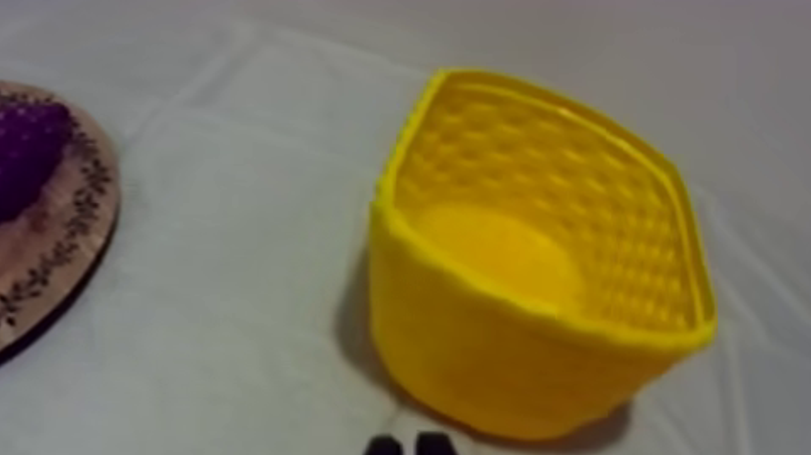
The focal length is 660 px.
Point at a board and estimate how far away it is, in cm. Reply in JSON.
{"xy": [7, 273], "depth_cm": 31.0}
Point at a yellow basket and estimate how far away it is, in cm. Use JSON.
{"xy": [579, 325], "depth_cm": 27.0}
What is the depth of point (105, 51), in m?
0.490
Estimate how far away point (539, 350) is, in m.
0.283
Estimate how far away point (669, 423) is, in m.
0.400
